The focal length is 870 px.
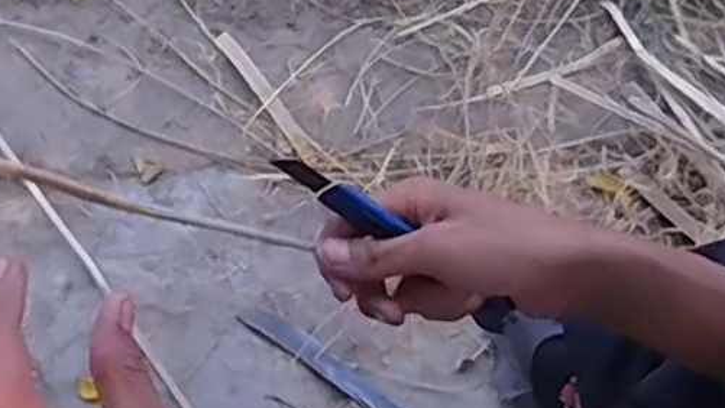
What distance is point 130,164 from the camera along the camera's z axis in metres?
1.240

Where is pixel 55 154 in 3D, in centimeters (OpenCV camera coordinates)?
(-44.0, -7.2, 123.9)

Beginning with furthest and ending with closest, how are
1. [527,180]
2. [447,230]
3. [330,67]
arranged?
[330,67] → [527,180] → [447,230]

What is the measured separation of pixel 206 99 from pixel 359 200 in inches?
34.03

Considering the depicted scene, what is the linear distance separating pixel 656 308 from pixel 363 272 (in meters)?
0.156

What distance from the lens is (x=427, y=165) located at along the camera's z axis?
122.0cm

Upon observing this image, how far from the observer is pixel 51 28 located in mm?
1343

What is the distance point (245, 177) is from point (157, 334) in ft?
0.845

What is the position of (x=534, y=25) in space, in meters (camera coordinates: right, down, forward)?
(0.275, -0.286, 1.373)

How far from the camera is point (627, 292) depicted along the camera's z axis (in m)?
0.460

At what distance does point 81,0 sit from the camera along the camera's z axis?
1367mm

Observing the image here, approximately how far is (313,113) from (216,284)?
29.3cm

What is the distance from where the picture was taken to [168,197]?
1220 millimetres

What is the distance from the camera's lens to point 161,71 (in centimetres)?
130.5

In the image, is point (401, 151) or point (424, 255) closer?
point (424, 255)

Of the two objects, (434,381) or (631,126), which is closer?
(434,381)

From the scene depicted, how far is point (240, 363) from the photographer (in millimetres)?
1090

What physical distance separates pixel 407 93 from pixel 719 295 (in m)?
0.875

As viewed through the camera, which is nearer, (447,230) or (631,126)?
(447,230)

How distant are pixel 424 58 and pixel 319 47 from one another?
0.548ft

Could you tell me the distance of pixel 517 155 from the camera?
4.005ft

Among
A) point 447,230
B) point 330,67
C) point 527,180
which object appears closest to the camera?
point 447,230

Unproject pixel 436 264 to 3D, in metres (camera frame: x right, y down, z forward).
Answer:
(0.038, 0.031, 0.452)
